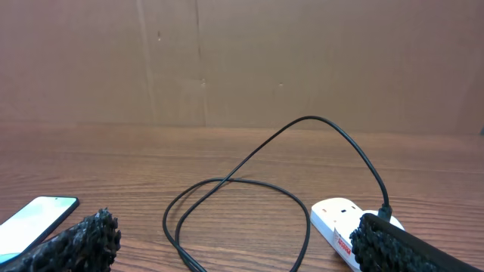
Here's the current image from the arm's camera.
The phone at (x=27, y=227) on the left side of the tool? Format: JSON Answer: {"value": true}
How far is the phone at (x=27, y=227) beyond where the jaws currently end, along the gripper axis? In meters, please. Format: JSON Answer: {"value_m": 0.175}
